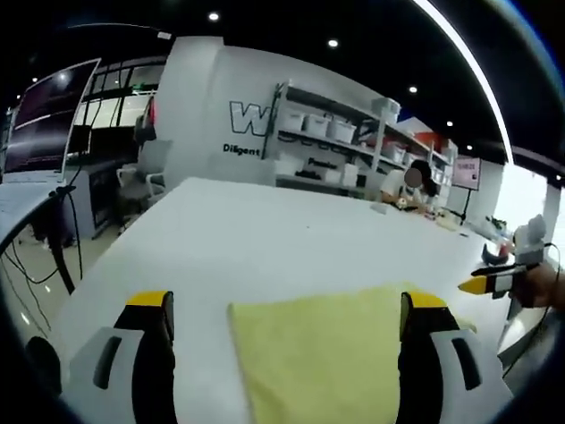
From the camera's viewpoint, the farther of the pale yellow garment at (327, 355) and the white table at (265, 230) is the white table.
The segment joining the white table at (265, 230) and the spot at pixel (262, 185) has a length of 64.2 cm.
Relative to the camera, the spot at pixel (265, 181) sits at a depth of 120.5 cm.
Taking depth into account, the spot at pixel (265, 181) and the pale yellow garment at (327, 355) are 111.2 cm apart.
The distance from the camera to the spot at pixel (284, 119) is 207.8 cm.
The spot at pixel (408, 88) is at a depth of 260.1 cm.
